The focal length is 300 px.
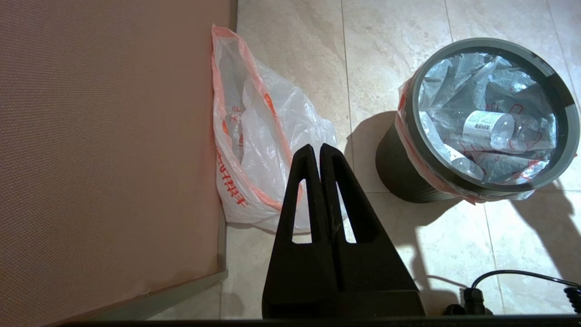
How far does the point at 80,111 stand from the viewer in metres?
0.21

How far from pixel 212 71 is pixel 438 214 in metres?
0.59

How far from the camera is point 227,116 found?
1.857 ft

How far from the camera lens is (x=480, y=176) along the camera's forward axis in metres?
0.53

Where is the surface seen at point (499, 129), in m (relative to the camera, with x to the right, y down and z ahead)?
(0.356, -0.062, 0.497)

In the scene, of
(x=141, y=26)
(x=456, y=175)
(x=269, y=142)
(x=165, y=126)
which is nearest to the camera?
(x=141, y=26)

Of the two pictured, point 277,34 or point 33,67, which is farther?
point 277,34

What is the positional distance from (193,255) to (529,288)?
0.73 meters

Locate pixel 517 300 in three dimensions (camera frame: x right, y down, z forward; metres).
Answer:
(0.505, 0.296, 0.647)

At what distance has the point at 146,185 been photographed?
0.30 meters

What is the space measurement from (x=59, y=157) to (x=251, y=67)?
0.42 m

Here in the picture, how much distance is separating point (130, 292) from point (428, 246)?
2.038 ft

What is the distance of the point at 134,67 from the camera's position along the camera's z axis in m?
0.27

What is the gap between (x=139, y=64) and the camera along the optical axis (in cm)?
27.9

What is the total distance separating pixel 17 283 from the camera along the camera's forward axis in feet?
0.53

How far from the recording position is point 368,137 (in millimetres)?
761

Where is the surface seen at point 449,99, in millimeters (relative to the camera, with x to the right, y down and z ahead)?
(299, -125, 551)

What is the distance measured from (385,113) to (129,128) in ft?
2.18

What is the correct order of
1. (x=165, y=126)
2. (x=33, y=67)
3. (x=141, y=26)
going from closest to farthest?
(x=33, y=67) → (x=141, y=26) → (x=165, y=126)

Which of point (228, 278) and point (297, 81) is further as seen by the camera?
point (297, 81)

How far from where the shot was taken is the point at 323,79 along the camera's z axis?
81.4 centimetres

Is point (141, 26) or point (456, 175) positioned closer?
point (141, 26)

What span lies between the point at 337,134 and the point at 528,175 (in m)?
0.41
